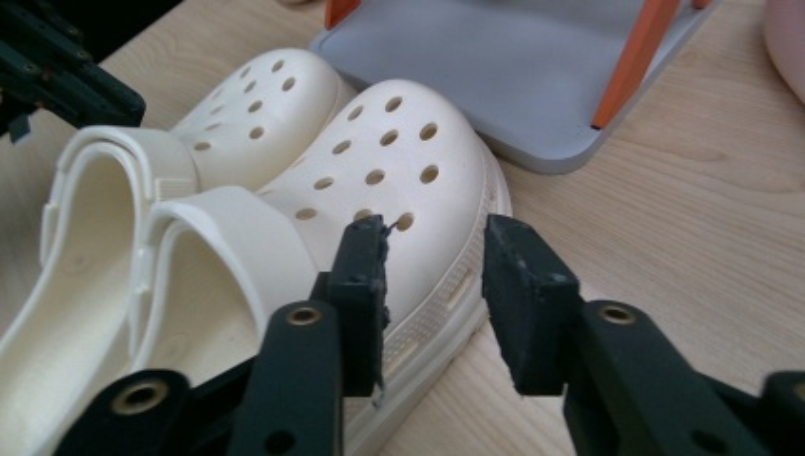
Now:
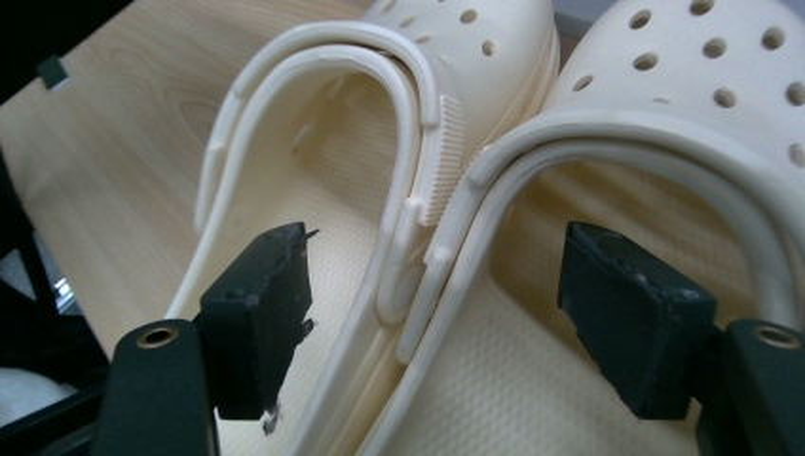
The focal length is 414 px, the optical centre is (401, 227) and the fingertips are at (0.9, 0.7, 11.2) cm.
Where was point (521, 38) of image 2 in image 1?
[289, 123]
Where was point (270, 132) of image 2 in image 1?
[95, 197]
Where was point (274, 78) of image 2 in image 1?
[79, 161]
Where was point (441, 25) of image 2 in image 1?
[236, 113]
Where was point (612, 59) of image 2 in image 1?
[327, 146]
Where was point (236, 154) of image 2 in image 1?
[65, 212]
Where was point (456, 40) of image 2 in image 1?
[237, 126]
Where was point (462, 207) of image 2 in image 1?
[149, 257]
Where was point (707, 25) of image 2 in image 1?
[392, 119]
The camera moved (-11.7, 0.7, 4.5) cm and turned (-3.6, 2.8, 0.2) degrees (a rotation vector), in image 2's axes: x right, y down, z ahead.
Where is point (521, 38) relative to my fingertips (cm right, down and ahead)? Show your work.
Match in image 1: (289, 123)
Lens distortion: small
With the camera's turn undone = (289, 123) rotated by (3.6, -2.8, -0.2) degrees = (264, 94)
Disparity in x = 264 − 521 = -257 px
Pixels from centre = 264 − 401 = -137 px
Depth = (focal length × move right − pixels from centre × move ahead) ÷ disparity = (414 × (-11.7) − (-137) × 4.5) ÷ (-257) = (-4843.8 − (-616.5)) ÷ (-257) = -4227.3 ÷ (-257) = 16.4 cm
Right of the camera = (x − centre x) × depth ÷ focal length = (521 − 401) × 16.4 ÷ 414 = 4.8 cm
Down from the camera = (y − centre y) × depth ÷ focal length = (38 − 227) × 16.4 ÷ 414 = -7.5 cm
From the fingertips = (right, down, depth) − fingertips = (4.8, -7.5, 16.4) − (0.9, 0.7, 11.2) = (3.9, -8.2, 5.2) cm
Between the fingers? no
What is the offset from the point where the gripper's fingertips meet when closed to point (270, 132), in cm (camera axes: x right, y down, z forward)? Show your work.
Match in image 1: (95, 197)
Lens distortion: small
With the camera's turn undone = (95, 197) rotated by (3.6, -2.8, -0.2) degrees = (60, 170)
Disparity in x = 60 − 270 = -210 px
Pixels from centre = 60 − 401 = -341 px
Depth = (focal length × move right − pixels from centre × move ahead) ÷ disparity = (414 × (-11.7) − (-341) × 4.5) ÷ (-210) = (-4843.8 − (-1534.5)) ÷ (-210) = -3309.3 ÷ (-210) = 15.8 cm
Right of the camera = (x − centre x) × depth ÷ focal length = (270 − 401) × 15.8 ÷ 414 = -5.0 cm
Down from the camera = (y − centre y) × depth ÷ focal length = (132 − 227) × 15.8 ÷ 414 = -3.6 cm
From the fingertips = (right, down, depth) − fingertips = (-5.0, -3.6, 15.8) − (0.9, 0.7, 11.2) = (-5.9, -4.3, 4.6) cm
Between the fingers? no
